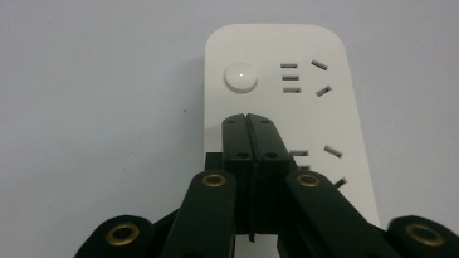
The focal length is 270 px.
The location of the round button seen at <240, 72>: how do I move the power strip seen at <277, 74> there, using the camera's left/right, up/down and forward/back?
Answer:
1.7 cm left; 0.1 cm up; 0.2 cm back.
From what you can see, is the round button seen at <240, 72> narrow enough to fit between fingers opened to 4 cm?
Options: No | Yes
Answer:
Yes
